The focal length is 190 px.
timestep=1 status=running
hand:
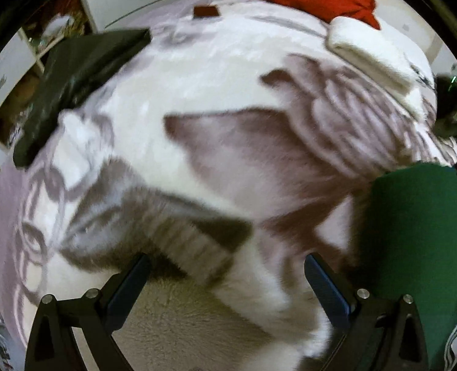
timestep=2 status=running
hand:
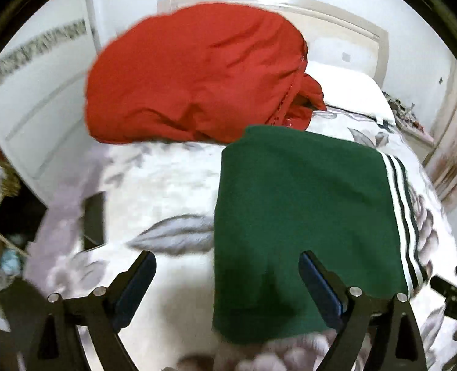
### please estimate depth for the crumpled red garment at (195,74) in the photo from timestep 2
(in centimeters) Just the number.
31.0

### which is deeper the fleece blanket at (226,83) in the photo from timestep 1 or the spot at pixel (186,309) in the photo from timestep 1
fleece blanket at (226,83) in the photo from timestep 1

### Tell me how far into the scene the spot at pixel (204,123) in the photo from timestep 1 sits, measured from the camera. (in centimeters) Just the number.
17.4

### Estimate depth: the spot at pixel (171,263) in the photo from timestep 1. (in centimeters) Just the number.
12.7

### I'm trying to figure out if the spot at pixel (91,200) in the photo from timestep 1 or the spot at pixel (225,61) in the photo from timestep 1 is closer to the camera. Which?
spot at pixel (91,200) in the photo from timestep 1

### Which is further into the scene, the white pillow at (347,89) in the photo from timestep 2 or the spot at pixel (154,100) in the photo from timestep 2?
white pillow at (347,89) in the photo from timestep 2

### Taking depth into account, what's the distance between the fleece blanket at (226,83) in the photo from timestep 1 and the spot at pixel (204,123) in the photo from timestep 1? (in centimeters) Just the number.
7.0

